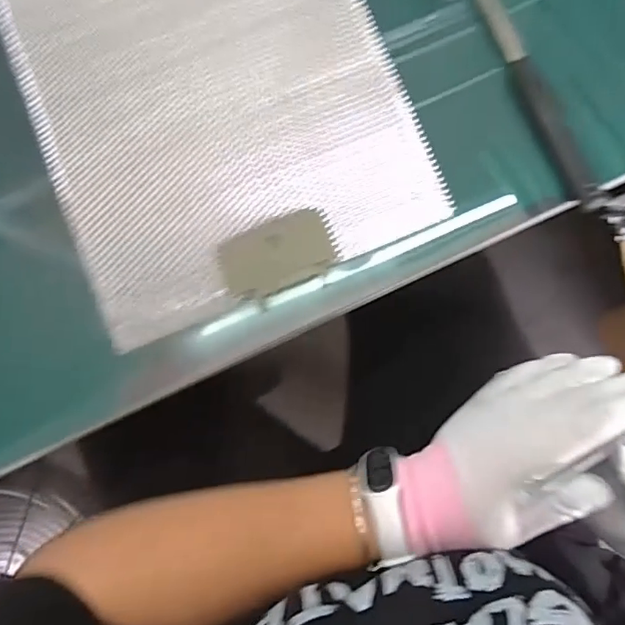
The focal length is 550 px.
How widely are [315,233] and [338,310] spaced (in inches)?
2.54

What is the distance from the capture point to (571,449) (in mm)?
298

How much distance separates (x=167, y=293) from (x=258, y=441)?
32.8 cm

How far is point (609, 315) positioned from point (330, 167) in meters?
0.752

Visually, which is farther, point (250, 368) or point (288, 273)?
point (250, 368)

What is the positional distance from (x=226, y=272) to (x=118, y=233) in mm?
87

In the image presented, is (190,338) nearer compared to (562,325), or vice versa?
(190,338)

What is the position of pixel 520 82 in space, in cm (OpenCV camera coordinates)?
(16.9, -18.7, 42.7)

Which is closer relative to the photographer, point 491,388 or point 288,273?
point 491,388

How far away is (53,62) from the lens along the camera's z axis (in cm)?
46.5

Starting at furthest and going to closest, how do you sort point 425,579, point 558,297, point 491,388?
point 558,297 → point 491,388 → point 425,579

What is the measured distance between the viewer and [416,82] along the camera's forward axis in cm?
107.6

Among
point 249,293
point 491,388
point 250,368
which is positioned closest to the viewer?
point 491,388

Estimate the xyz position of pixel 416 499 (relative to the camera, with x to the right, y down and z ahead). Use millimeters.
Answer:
(66, 117, 337)

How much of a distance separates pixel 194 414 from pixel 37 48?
0.400 metres

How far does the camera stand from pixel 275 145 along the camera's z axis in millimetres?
458

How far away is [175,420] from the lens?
677mm

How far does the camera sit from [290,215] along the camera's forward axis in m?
0.443

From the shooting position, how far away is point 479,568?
0.293 m

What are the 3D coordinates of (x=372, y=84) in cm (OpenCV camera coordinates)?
(5.0, -18.4, 44.2)

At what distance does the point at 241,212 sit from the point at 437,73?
79.9cm

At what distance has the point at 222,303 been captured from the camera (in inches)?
17.06

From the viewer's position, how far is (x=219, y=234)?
0.446 m
